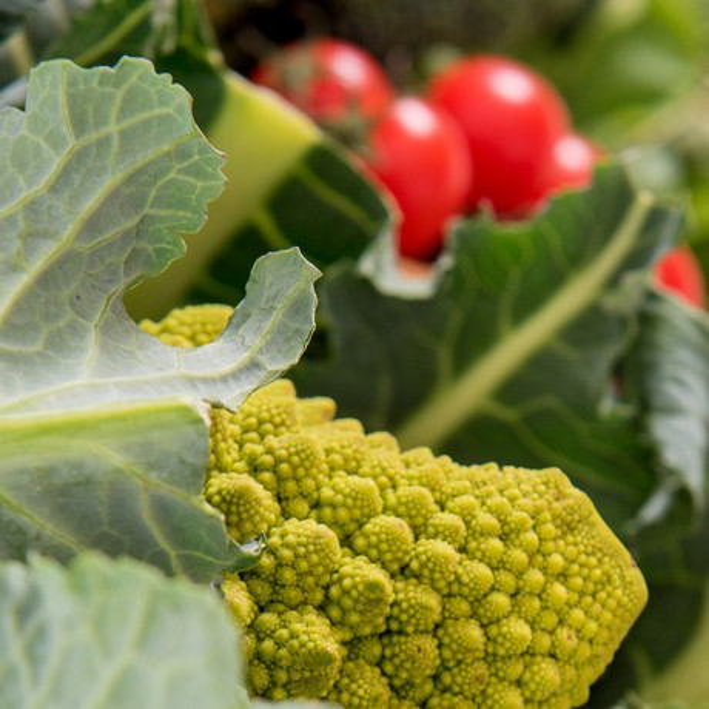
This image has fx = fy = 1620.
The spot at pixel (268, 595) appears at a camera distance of 314 mm.
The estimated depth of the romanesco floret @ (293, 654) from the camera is 309 mm.
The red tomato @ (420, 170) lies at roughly 459 mm from the camera.
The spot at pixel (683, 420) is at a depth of 391 mm.
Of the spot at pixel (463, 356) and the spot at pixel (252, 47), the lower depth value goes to the spot at pixel (463, 356).
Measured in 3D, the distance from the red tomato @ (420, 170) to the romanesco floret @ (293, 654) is 188 mm.
